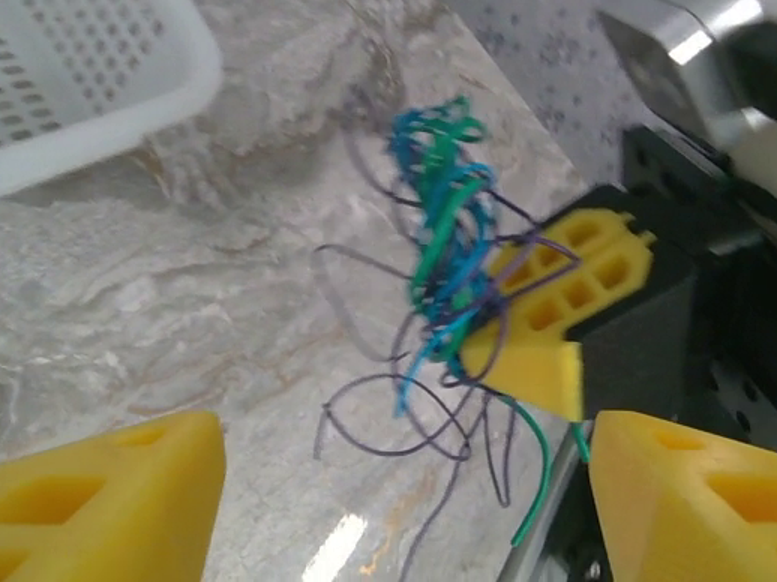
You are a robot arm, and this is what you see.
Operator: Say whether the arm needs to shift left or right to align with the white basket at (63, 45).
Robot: left
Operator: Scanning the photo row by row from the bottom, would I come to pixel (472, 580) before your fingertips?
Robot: yes
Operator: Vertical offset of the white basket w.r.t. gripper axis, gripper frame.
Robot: up 2.1 centimetres
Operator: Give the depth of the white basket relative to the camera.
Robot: 32.6 centimetres
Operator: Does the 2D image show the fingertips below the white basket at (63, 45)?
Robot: yes
